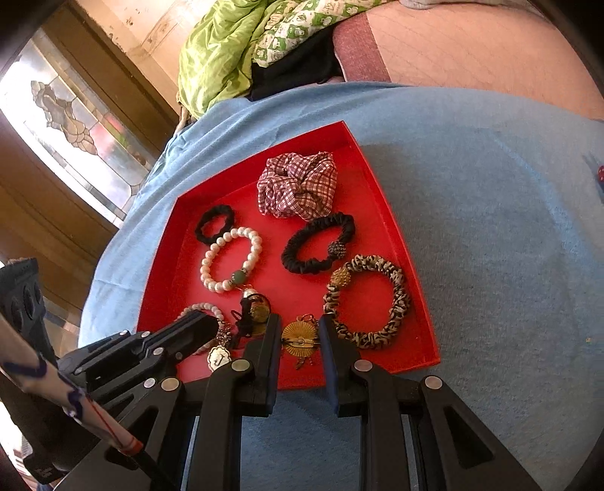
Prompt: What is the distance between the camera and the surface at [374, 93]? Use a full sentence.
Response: Relative to the camera, the surface at [374, 93] sits at a depth of 301 mm.

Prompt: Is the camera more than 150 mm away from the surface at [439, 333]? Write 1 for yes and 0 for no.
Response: 0

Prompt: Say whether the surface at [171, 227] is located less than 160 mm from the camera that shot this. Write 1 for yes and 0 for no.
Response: 0

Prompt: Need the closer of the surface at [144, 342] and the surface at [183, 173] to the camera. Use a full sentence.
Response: Out of the surface at [144, 342] and the surface at [183, 173], closest to the camera is the surface at [144, 342].

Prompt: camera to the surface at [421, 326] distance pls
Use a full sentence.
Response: The image puts the surface at [421, 326] at a depth of 109 mm.

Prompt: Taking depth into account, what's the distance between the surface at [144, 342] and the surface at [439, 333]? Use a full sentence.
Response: In the real scene, the surface at [144, 342] and the surface at [439, 333] are separated by 185 mm, point to point.

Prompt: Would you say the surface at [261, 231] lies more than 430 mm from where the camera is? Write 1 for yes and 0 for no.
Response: 0

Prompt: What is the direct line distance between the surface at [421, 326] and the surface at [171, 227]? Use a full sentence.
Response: From the surface at [421, 326] to the surface at [171, 227] it is 282 mm.

